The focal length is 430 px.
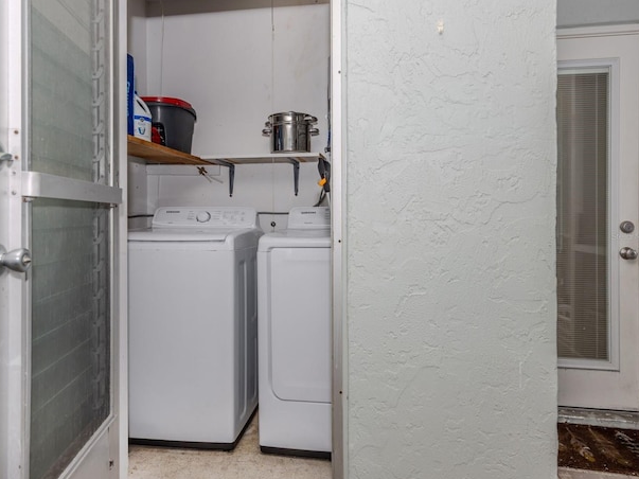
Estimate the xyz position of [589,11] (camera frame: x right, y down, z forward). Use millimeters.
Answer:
(1370, -1159, 2199)

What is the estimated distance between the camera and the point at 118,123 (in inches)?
59.2

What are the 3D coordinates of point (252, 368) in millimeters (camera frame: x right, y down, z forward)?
(-347, 668, 2236)

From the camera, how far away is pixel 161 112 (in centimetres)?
219

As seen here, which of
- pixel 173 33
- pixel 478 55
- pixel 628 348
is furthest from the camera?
pixel 173 33

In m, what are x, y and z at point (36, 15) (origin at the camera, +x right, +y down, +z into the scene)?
(-0.74, -0.58, 1.10)

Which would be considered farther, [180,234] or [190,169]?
[190,169]

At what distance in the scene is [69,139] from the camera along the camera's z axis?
4.13 feet

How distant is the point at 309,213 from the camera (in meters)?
2.43

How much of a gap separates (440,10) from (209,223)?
5.20ft

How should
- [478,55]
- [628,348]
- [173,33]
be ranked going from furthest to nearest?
1. [173,33]
2. [628,348]
3. [478,55]

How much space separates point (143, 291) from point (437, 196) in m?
1.38

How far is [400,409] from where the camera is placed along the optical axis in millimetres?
1352

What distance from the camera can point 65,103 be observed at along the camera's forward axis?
124 cm

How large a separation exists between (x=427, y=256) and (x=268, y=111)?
1.65 metres

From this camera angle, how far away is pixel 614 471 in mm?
1741

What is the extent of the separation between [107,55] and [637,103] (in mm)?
2429

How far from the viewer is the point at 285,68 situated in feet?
8.44

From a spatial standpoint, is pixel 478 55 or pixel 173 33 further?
pixel 173 33

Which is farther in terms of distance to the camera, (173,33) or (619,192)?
(173,33)

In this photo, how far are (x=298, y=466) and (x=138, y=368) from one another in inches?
33.4

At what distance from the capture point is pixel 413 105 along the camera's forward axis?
131 centimetres

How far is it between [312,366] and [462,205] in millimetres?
1015
